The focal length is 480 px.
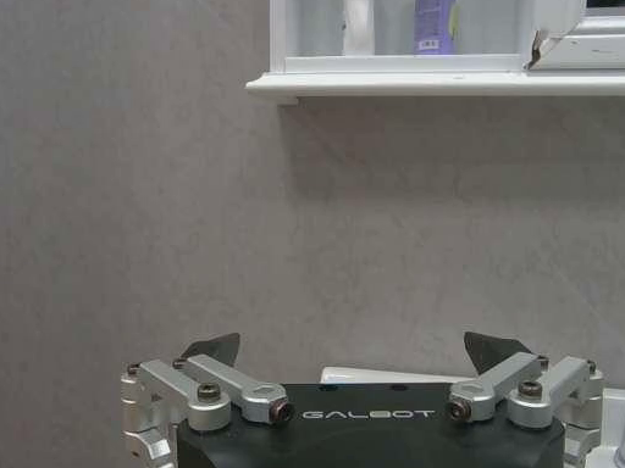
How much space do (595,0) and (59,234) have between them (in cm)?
77.1

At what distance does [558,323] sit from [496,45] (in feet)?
1.197

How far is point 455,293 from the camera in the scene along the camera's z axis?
63.2 cm

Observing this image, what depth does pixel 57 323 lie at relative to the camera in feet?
2.507

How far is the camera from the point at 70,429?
79.4 cm

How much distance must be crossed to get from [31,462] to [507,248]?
845 millimetres

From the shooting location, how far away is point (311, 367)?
690 millimetres

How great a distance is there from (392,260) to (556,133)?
0.259 m

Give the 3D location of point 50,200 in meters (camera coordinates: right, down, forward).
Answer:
(-0.395, -0.051, 0.732)

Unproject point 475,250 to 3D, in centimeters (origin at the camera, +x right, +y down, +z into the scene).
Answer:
(21.4, 2.2, 61.8)

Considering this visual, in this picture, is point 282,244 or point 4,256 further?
point 4,256

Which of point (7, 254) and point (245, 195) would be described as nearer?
point (245, 195)

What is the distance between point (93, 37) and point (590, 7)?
0.631 metres

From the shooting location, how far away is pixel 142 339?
739 millimetres

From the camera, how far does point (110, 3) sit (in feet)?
2.183

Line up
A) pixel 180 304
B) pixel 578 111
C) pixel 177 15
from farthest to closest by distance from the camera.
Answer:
pixel 180 304, pixel 177 15, pixel 578 111

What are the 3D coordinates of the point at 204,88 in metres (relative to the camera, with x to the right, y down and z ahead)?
(-0.147, -0.200, 0.658)

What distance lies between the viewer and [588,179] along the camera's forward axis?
57.8 cm

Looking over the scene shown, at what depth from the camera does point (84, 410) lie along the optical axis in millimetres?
782

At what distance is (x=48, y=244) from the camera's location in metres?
0.745

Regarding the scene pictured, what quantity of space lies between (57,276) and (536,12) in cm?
73.8

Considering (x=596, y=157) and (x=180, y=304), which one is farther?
(x=180, y=304)

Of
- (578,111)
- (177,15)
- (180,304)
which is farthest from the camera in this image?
(180,304)
